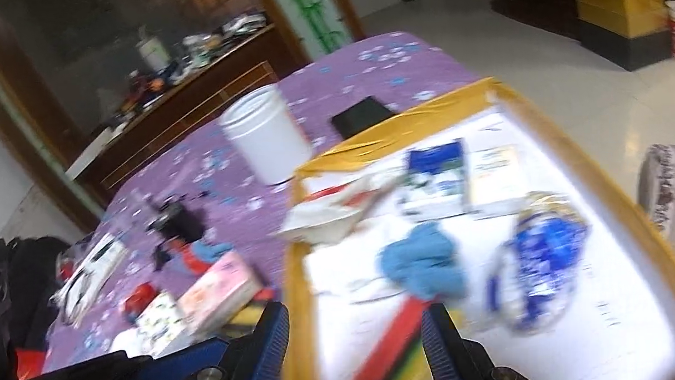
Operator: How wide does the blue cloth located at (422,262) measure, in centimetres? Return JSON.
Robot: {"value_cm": 4.2}
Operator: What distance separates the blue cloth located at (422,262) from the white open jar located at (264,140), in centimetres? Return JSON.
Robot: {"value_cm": 27.2}
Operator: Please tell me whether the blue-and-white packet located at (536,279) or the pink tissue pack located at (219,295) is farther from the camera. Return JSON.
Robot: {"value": "pink tissue pack"}
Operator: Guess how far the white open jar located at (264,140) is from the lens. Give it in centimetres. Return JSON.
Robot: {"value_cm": 40.0}
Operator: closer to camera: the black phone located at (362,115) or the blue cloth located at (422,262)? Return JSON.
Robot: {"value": "blue cloth"}
